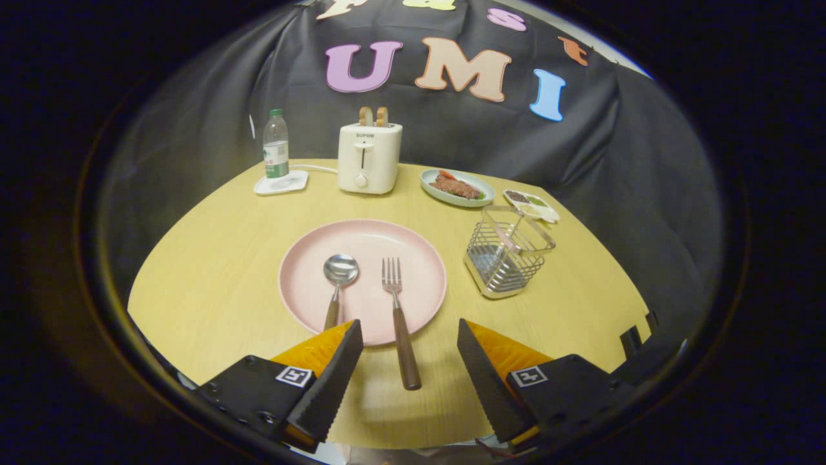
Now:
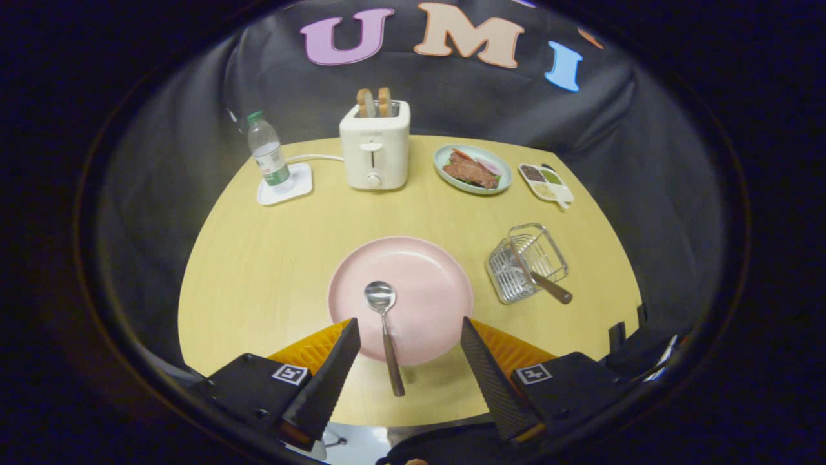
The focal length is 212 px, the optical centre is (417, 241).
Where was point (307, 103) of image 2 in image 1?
[318, 125]
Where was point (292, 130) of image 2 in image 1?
[300, 148]
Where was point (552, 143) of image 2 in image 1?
[538, 177]
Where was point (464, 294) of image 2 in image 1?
[438, 279]
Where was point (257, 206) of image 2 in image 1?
[252, 194]
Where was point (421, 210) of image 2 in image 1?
[402, 211]
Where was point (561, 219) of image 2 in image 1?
[547, 233]
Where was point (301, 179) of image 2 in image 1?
[297, 181]
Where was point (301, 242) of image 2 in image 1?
[280, 223]
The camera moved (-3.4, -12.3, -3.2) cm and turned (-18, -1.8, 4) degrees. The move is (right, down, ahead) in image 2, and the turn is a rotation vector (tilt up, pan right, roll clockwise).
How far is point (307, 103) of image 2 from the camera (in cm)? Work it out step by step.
Match in image 1: (318, 125)
Lens distortion: too large to triangulate
Estimated depth ~ 51.3 cm
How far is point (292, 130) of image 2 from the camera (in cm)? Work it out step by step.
Match in image 1: (300, 148)
Lens distortion: too large to triangulate
Estimated depth ~ 59.9 cm
